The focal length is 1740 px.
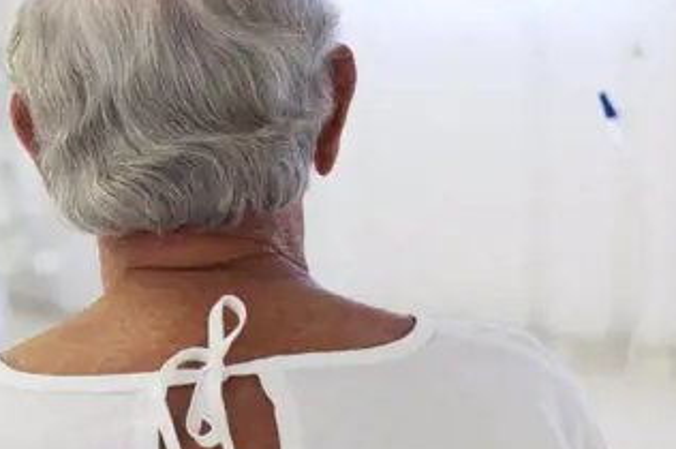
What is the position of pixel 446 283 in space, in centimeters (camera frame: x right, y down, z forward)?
(24, 13, 386)

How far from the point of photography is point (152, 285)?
1.00 m

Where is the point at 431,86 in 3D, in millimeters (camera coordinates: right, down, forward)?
(200, -298, 3784)

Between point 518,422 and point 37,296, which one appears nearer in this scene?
point 518,422

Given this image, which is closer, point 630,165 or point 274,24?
point 274,24

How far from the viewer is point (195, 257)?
1004 mm

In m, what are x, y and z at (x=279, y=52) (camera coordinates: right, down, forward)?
(-0.03, -0.10, 0.96)

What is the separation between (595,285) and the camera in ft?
12.2

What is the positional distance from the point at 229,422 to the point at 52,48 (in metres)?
0.23

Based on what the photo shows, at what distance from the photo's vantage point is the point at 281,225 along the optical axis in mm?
1035

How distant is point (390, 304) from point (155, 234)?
9.62ft

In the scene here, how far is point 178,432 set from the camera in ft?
3.09

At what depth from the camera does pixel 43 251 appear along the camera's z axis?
367 cm

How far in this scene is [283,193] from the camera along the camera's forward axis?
40.0 inches

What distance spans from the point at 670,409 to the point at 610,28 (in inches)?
30.7

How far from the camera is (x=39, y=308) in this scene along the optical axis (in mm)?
4133

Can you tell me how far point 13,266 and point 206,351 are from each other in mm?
2383

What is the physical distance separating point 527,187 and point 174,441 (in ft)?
9.42

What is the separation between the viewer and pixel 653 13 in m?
3.54

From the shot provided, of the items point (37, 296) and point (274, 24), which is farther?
point (37, 296)

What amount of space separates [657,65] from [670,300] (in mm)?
483
